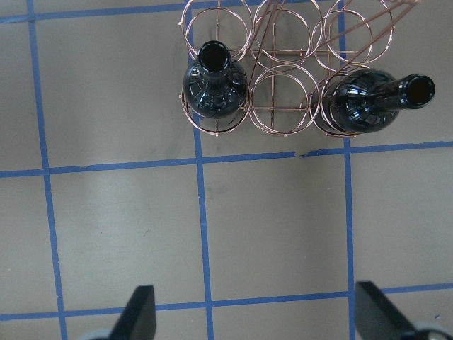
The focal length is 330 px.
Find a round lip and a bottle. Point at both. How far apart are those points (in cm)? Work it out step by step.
Round lip: pixel (211, 47), depth ≈ 26.2 cm
Bottle: pixel (214, 84), depth ≈ 30.7 cm
Difference in the image plane ≈ 1.8 cm
Depth difference = 30.7 - 26.2 = 4.5 cm
Total distance = sqrt(difference in the image plane^2 + depth difference^2) = sqrt(1.8^2 + 4.5^2) = 4.8 cm
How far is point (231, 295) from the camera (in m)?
0.544
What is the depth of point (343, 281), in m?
0.545
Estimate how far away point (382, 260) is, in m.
0.543
